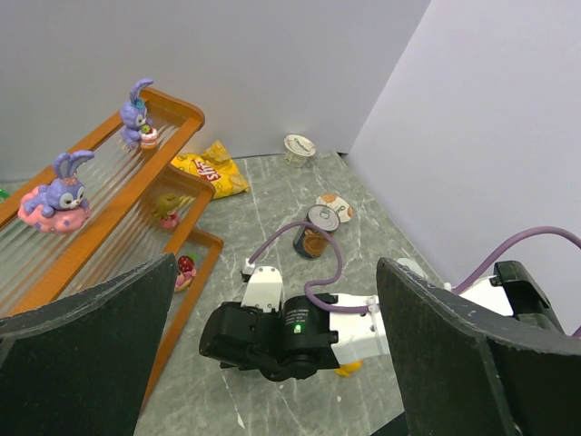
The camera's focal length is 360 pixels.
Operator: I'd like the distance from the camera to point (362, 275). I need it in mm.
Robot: 835 mm
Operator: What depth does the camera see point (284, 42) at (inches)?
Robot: 30.1 in
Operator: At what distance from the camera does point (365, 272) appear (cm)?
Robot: 84.7 cm
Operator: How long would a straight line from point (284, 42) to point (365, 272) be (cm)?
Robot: 54.9 cm
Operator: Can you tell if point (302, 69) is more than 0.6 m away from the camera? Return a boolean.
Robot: true
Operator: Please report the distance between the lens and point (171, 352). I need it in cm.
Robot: 58.8 cm
